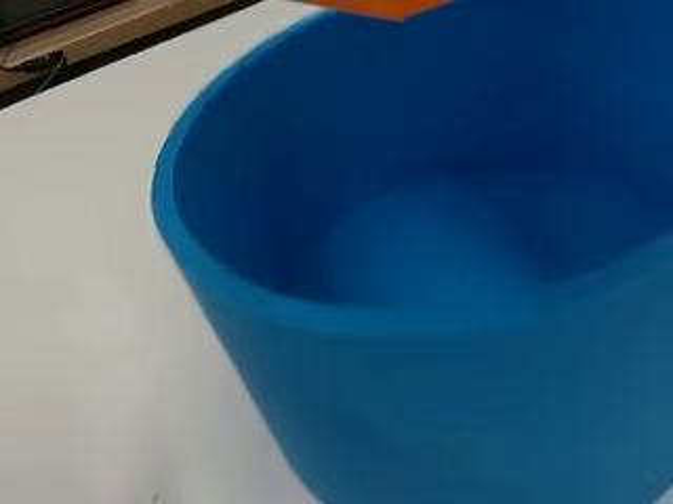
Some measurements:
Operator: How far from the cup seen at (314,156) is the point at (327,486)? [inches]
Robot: 5.0 in
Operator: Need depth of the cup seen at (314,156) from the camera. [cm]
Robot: 25.5 cm
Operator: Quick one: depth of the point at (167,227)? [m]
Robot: 0.161 m
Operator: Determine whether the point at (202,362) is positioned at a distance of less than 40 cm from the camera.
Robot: Yes
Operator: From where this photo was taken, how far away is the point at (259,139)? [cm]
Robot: 23.0 cm
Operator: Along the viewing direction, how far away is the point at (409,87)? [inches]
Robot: 10.2 in
